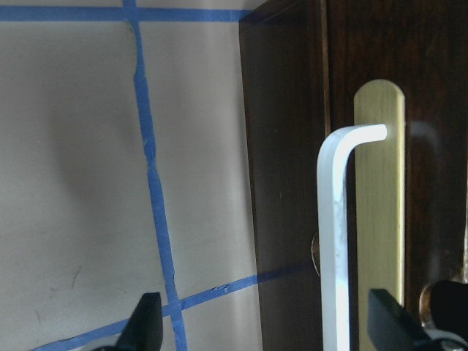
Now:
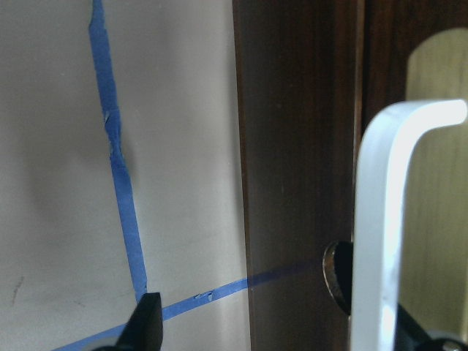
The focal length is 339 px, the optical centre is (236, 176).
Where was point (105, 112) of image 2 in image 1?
[144, 139]
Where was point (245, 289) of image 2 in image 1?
[255, 285]
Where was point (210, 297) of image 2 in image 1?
[225, 289]
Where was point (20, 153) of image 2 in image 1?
[82, 171]
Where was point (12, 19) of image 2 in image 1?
[80, 73]
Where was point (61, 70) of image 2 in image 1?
[113, 109]
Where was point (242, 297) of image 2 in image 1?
[253, 291]
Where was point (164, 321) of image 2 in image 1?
[188, 308]
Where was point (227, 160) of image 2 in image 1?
[238, 175]
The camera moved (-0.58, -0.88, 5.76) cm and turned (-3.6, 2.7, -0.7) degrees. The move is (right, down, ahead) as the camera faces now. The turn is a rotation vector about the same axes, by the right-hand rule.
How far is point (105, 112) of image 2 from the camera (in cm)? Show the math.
Same point in image 1: (144, 139)
Lens distortion: small
Without the rotation = (144, 139) rotated by (3.6, -2.7, 0.7) degrees = (126, 115)
Shift in x = 126 - 105 = 21 px
Pixels from centre = 126 - 236 = -110 px
Depth = (focal length × move right - pixels from centre × move ahead) / shift = (339 × (-0.58) - (-110) × 5.76) / 21 = (-196.62 - (-633.6)) / 21 = 436.98 / 21 = 20.8 cm
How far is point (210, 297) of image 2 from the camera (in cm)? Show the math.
Same point in image 1: (225, 289)
Lens distortion: small
Without the rotation = (225, 289) rotated by (3.6, -2.7, 0.7) degrees = (208, 266)
Shift in y = 266 - 297 = -31 px
Pixels from centre = 266 - 176 = 90 px
Depth = (focal length × move down - pixels from centre × move ahead) / shift = (339 × (-0.88) - 90 × 5.76) / (-31) = (-298.32 - 518.4) / (-31) = -816.72 / (-31) = 26.3 cm
